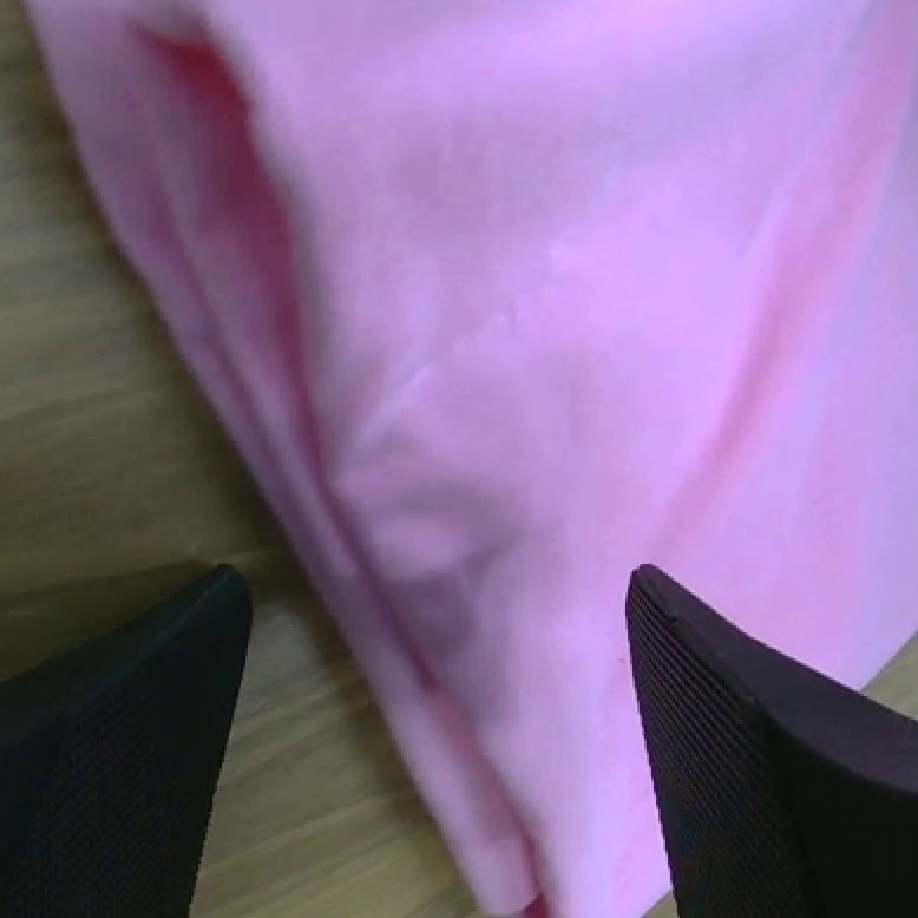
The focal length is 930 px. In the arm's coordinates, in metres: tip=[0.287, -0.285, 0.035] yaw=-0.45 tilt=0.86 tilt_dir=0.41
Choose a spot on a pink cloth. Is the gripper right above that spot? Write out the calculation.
Pink cloth: pixel (581, 237)
Spot straight below the gripper: (408, 577)
Gap right in the picture ≈ 0.035 m
Gap up in the picture ≈ 0.055 m
Picture right, in the arm's axes = (cos(yaw), sin(yaw)) = (cos(-0.45), sin(-0.45)) = (0.900, -0.435)
Picture up, in the arm's axes = (-sin(yaw), cos(yaw)) = (0.435, 0.900)
Move = gap right * picture right + gap up * picture up = 0.035 * (0.900, -0.435) + 0.055 * (0.435, 0.900) = (0.055, 0.034) m
New position = tip + move = (0.287, -0.285) + (0.055, 0.034) = (0.342, -0.251) m
Length of the move = sqrt(0.055^2 + 0.034^2) = 0.065 m
Lined up (within 0.02 m)? 0.065 >= 0.02, so no
